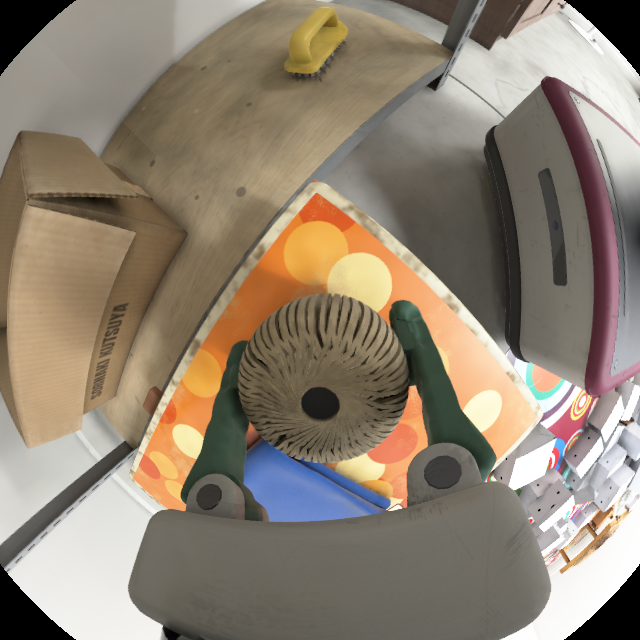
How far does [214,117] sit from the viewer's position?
24.4 centimetres

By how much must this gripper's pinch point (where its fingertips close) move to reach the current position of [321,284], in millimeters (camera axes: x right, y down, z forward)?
(-1, -40, 45)

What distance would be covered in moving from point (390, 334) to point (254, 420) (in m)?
0.063

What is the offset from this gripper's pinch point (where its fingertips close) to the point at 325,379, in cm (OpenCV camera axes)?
(0.0, 0.7, -5.2)

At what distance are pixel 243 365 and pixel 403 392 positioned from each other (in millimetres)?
62

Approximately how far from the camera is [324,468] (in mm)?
198

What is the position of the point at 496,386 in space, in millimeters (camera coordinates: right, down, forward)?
(166, 62, 180)

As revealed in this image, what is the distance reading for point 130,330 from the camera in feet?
0.928

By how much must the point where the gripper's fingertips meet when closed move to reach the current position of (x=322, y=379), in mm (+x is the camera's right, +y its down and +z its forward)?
(-1, 7, -52)

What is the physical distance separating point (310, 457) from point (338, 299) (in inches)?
2.61

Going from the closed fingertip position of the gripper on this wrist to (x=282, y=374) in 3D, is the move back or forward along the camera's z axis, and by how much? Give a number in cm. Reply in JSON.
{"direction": "back", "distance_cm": 5.1}

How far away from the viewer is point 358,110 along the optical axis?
0.230 metres

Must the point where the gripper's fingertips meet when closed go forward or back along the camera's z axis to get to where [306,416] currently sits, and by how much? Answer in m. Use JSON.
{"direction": "back", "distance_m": 0.049}

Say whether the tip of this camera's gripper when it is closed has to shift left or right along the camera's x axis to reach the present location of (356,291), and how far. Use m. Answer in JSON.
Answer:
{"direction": "right", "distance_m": 0.025}

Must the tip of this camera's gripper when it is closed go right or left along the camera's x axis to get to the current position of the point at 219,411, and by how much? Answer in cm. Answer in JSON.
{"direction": "left", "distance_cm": 4.5}

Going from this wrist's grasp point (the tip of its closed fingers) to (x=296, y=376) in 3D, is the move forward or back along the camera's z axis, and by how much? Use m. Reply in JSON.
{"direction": "back", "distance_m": 0.051}

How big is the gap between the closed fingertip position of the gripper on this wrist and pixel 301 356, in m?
0.054

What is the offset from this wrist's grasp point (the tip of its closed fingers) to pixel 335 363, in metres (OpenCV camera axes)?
(0.003, 0.001, -0.054)

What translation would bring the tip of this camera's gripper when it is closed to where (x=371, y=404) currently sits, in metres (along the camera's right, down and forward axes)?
(0.016, 0.017, -0.052)

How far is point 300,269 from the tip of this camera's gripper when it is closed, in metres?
0.071
